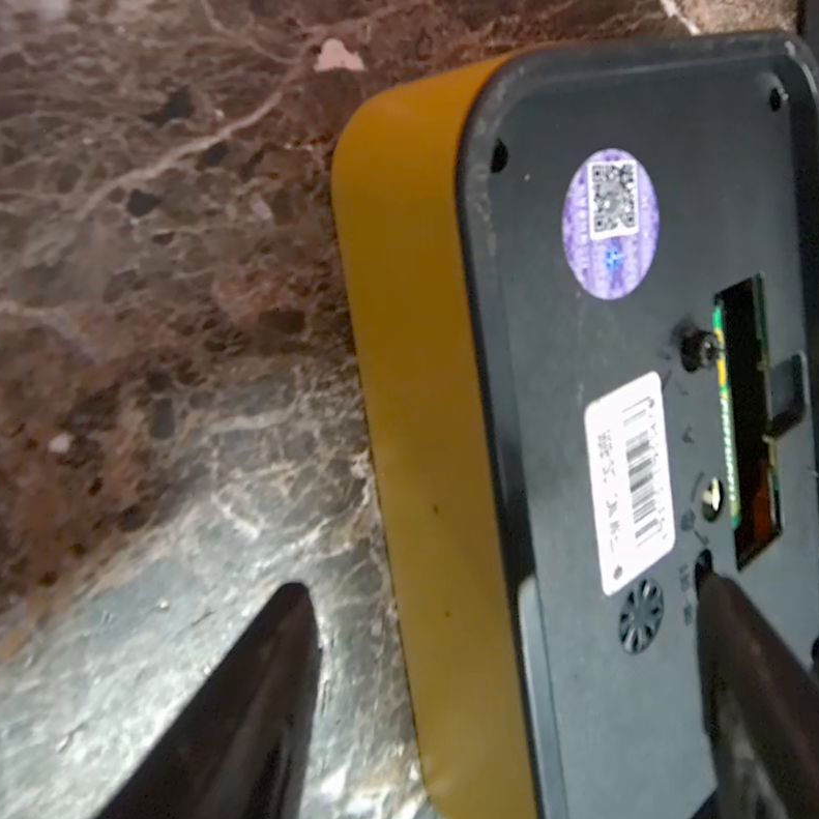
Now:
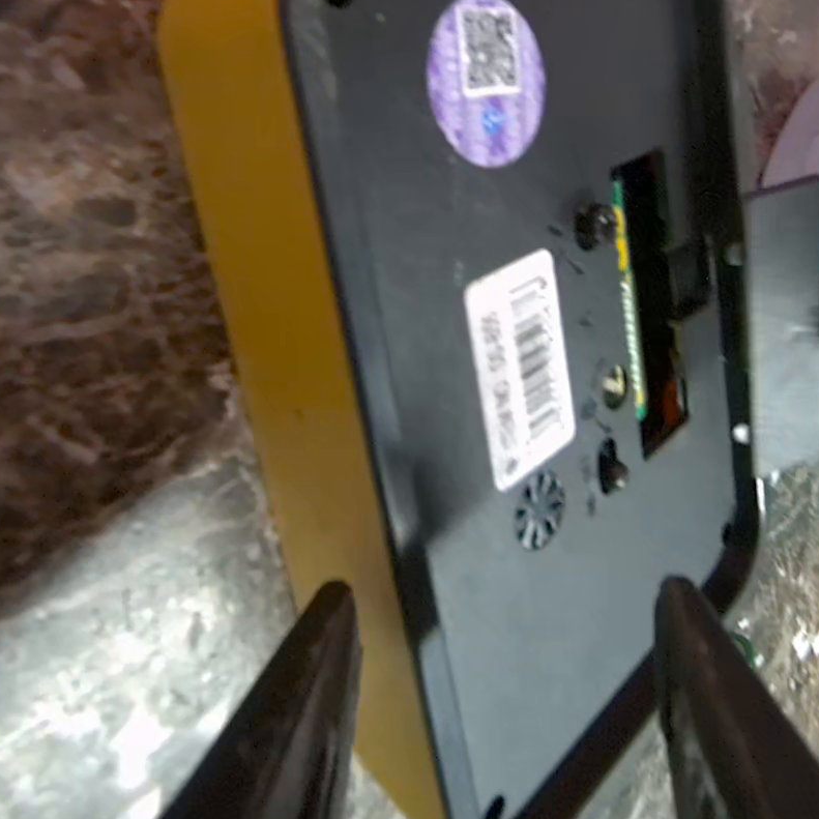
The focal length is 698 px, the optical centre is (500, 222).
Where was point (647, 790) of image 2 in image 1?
out of view
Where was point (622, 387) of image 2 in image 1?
[719, 500]
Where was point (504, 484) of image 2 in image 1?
[611, 588]
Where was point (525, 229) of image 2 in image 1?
[638, 354]
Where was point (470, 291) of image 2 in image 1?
[589, 411]
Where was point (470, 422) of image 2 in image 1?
[584, 530]
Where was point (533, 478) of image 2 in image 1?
[636, 585]
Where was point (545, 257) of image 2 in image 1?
[653, 379]
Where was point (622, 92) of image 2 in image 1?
[726, 225]
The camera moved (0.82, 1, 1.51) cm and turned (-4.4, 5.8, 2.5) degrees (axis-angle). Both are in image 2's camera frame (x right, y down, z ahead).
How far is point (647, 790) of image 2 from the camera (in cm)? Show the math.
In image 1: out of view, so can't triangulate
Depth ~ 21.1 cm
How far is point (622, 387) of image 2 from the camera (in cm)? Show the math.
In image 1: (719, 500)
Lens distortion: small, but non-square pixels can throw off triangulation
Depth ~ 12.8 cm
